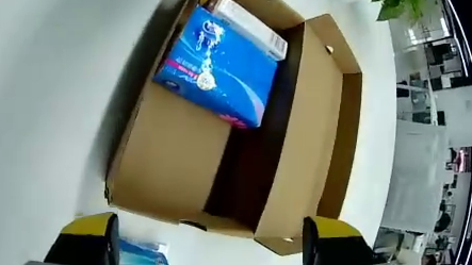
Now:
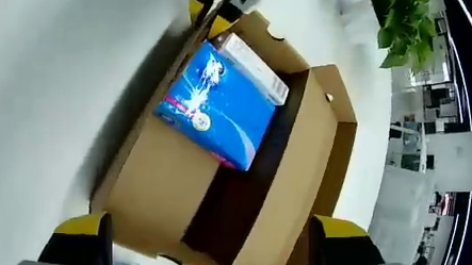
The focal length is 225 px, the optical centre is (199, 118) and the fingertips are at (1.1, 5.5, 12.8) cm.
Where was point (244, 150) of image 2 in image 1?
[253, 107]
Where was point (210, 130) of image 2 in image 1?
[216, 89]
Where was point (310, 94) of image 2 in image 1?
[309, 46]
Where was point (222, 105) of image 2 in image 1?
[224, 63]
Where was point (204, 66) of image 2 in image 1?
[200, 29]
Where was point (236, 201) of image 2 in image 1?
[252, 160]
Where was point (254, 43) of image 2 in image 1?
[246, 3]
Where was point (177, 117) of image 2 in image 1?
[180, 81]
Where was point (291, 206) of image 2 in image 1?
[309, 160]
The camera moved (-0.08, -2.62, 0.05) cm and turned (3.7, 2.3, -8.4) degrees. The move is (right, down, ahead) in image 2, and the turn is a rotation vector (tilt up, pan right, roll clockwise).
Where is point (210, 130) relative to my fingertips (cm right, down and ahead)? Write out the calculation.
Same point in image 1: (216, 89)
Lens distortion: small
Corrected for the turn = (216, 89) rotated by (-3.7, -2.3, 8.4) degrees = (210, 106)
Shift in y = 106 - 130 = -24 px
Pixels from centre = 106 - 118 = -12 px
Depth = (focal length × move down - pixels from centre × move ahead) / shift = (225 × (-2.62) - (-12) × 0.05) / (-24) = (-589.5 - (-0.6)) / (-24) = -588.9 / (-24) = 24.5 cm
Right of the camera = (x - centre x) × depth / focal length = (210 - 199) × 24.5 / 225 = 1.2 cm
Down from the camera = (y - centre y) × depth / focal length = (130 - 118) × 24.5 / 225 = 1.3 cm
Offset = (right, down, depth) - fingertips = (1.2, 1.3, 24.5) - (1.1, 5.5, 12.8) = (0.1, -4.2, 11.7) cm
Between the fingers? no
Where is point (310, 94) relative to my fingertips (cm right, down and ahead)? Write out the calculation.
Same point in image 1: (309, 46)
Lens distortion: too large to triangulate
Estimated depth ≈ 28.7 cm
Right of the camera ≈ 15.6 cm
Down from the camera ≈ -3.4 cm
Offset = (right, down, depth) - fingertips = (15.6, -3.4, 28.7) - (1.1, 5.5, 12.8) = (14.5, -8.9, 15.9) cm
Between the fingers? no
